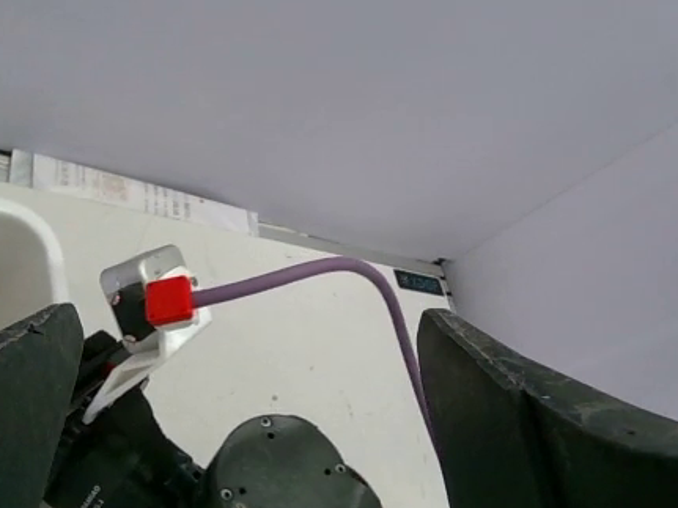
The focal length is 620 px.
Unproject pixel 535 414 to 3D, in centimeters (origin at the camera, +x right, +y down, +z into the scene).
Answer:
(2.7, 2.2, 8.8)

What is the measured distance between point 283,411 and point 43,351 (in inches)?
23.14

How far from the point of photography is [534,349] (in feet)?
3.183

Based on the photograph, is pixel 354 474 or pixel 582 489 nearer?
pixel 582 489

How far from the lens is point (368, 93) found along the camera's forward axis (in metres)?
0.696

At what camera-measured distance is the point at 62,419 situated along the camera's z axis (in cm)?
13.5

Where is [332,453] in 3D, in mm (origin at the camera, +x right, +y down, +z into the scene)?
(-3, 82, 253)

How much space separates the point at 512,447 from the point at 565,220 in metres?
0.933

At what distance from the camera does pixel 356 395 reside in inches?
30.54

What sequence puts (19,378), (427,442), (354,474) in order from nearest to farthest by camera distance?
(19,378)
(354,474)
(427,442)

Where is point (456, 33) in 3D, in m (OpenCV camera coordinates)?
(0.119, -0.225, 0.647)

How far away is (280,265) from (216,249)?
0.317ft

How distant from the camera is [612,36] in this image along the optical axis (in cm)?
70.3

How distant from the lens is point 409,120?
752 millimetres

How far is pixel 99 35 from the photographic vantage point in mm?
540

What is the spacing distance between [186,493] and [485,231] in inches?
33.06

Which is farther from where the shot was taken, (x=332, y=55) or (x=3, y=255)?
(x=332, y=55)

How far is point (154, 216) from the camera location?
71.0cm

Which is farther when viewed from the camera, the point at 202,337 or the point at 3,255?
the point at 202,337

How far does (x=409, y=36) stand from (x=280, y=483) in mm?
514

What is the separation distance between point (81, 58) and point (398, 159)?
1.362 ft

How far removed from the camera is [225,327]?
0.693 meters

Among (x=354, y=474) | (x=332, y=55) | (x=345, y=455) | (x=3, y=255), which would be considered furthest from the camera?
(x=345, y=455)
